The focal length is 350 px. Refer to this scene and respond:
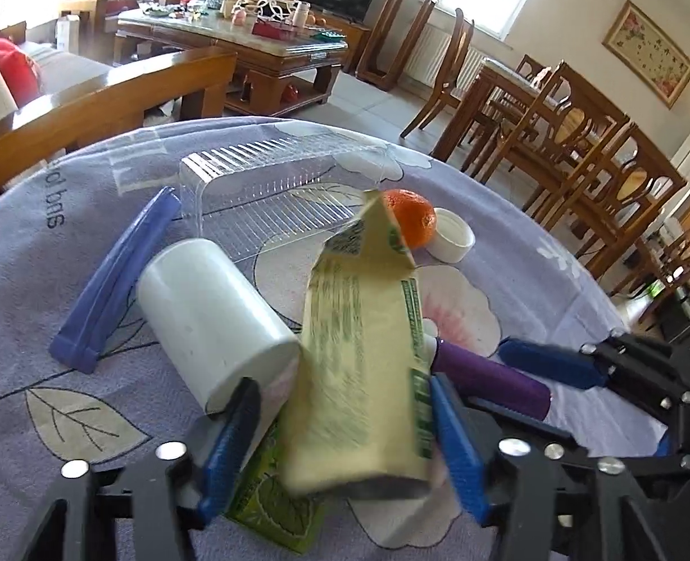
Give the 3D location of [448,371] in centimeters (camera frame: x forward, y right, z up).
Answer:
(13.5, 4.2, -3.7)

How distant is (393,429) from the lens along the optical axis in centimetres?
9.4

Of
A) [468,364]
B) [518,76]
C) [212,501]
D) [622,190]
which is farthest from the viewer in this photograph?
[518,76]

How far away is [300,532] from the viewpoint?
8.5cm

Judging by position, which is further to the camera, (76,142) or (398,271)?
(76,142)

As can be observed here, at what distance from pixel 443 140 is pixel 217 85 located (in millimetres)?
1487

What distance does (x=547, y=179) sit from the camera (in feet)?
5.301

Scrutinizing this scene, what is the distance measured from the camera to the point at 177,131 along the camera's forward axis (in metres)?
0.206

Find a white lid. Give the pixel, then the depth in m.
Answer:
[453, 243], 0.217 m

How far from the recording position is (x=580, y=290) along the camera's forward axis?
266 millimetres

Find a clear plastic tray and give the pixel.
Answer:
(278, 191)

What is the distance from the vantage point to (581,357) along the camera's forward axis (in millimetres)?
140

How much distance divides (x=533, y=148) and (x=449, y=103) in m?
0.669

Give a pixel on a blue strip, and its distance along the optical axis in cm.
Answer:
[116, 275], 12.8 cm

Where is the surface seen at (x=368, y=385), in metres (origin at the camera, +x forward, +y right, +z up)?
(0.103, 0.007, -0.032)

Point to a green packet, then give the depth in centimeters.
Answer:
[273, 506], 8.6 centimeters

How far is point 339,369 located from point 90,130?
31.56 inches

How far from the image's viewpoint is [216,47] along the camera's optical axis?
2.791ft

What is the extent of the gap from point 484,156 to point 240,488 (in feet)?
7.441

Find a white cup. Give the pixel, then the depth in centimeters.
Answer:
[214, 318], 9.7 centimeters

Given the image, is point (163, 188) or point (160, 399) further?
point (163, 188)

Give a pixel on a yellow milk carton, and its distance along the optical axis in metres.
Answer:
(360,366), 0.107 metres

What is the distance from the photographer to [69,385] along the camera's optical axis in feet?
0.318
